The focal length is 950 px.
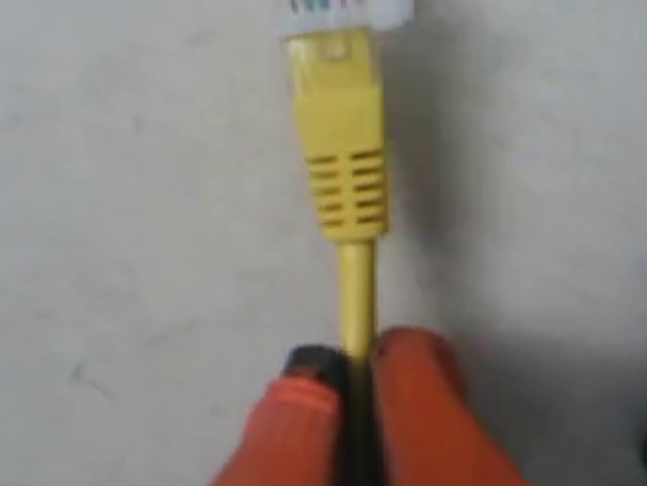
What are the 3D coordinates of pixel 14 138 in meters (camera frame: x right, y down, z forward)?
(-0.045, -0.015, 0.139)

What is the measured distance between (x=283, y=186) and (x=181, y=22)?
2.8 cm

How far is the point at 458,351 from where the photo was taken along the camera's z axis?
0.469 feet

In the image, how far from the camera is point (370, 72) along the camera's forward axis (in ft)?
0.36

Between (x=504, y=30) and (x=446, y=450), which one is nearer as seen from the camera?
(x=446, y=450)

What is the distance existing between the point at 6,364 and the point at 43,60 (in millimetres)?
46

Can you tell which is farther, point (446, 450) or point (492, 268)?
point (492, 268)

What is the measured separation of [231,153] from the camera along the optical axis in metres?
0.14

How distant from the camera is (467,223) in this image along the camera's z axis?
0.456 feet

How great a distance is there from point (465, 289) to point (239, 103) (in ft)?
0.14

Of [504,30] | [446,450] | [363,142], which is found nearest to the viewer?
[446,450]

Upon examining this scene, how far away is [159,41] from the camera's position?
0.14 m

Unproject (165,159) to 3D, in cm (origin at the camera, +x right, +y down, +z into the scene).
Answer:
(-2.3, -1.2, 13.9)

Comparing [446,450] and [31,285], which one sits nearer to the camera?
[446,450]

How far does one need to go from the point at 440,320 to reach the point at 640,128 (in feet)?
0.13

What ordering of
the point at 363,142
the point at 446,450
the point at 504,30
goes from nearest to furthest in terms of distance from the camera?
the point at 446,450 < the point at 363,142 < the point at 504,30

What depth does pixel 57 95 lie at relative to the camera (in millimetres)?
138

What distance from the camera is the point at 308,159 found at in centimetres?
11.4

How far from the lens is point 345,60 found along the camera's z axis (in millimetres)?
110

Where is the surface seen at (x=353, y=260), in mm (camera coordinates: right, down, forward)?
(4, 2, 117)

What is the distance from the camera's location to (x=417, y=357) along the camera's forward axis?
11.2cm

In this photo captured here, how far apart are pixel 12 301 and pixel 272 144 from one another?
0.04m

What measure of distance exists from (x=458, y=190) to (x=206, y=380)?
0.154 feet
